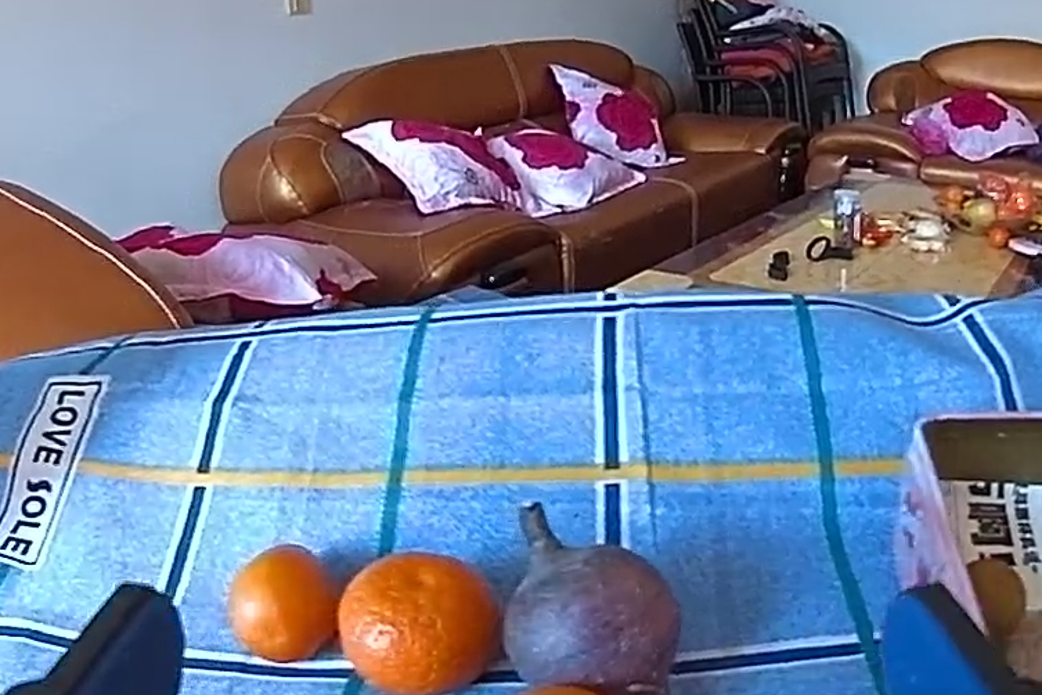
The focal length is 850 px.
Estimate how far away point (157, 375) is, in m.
0.34
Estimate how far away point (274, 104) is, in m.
2.48
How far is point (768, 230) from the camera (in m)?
1.83
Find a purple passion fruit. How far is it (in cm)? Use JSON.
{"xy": [592, 627], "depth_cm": 20.3}
